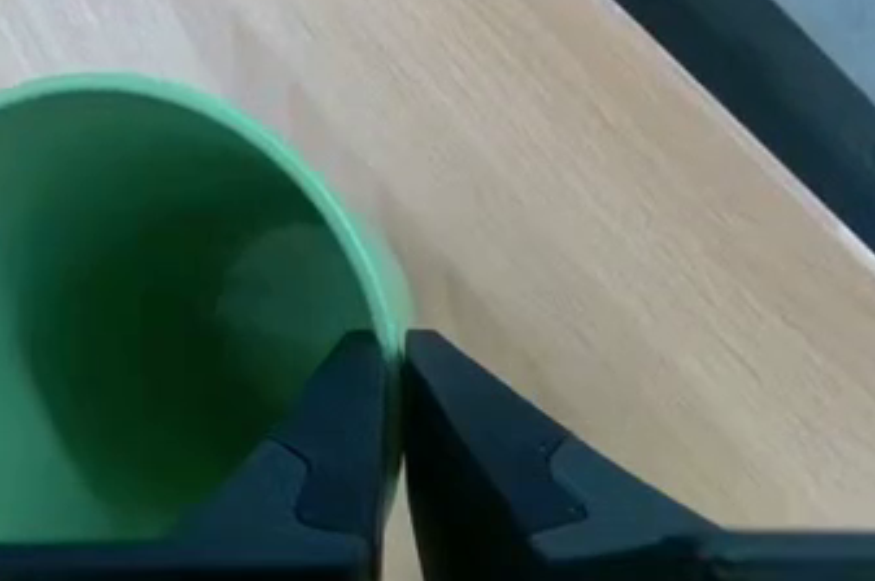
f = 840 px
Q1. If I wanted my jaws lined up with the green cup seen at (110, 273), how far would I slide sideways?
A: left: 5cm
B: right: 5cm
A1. A

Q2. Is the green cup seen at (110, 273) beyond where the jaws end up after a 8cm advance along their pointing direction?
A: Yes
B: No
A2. B

